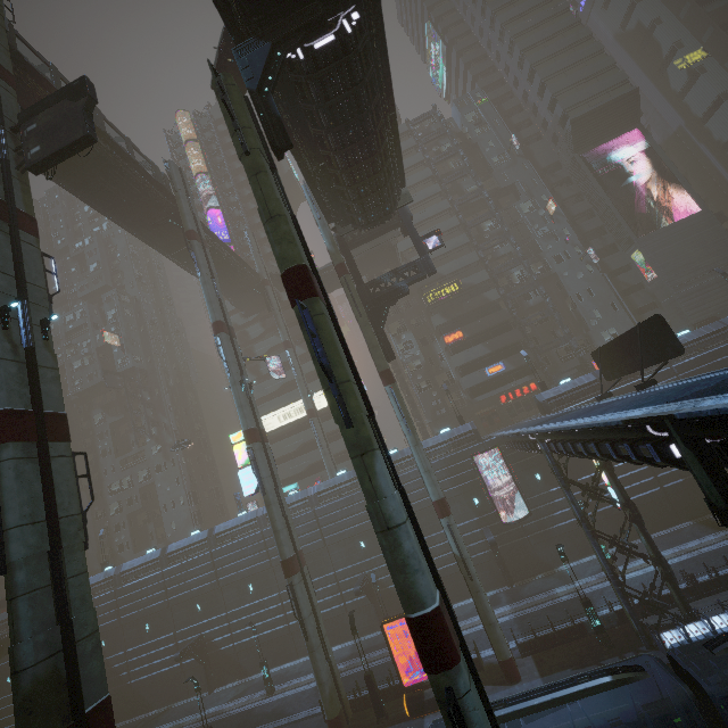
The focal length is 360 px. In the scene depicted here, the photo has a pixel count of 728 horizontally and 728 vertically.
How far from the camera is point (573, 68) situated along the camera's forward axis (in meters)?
50.0

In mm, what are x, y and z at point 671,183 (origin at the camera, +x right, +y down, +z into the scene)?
(42134, -24688, 49844)

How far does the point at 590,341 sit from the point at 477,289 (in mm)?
15993

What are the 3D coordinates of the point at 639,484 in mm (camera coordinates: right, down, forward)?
(23836, 10370, 31453)

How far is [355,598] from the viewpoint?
3425 cm

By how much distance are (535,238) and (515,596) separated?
43464 millimetres

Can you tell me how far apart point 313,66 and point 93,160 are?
73.8 ft

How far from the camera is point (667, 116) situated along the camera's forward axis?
6594cm

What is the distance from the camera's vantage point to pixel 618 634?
20.6 meters

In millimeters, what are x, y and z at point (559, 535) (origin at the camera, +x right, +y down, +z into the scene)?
(17108, 15013, 31922)

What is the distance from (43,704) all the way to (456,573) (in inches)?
1211

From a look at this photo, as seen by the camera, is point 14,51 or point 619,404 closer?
point 619,404

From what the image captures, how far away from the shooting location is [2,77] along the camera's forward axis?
56.6ft

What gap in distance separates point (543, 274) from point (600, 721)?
4751 centimetres

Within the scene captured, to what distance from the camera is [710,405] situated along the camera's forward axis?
6.82 metres

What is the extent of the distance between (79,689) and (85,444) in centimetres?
6378

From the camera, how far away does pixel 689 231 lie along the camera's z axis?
4528 centimetres

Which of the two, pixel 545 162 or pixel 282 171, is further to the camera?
pixel 282 171

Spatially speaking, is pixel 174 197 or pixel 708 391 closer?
pixel 708 391

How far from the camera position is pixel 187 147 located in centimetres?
6606

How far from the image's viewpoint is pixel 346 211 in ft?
75.7

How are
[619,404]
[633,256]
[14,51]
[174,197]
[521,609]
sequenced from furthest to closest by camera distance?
1. [633,256]
2. [174,197]
3. [521,609]
4. [14,51]
5. [619,404]

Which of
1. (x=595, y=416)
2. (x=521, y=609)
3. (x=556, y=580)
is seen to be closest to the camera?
(x=595, y=416)
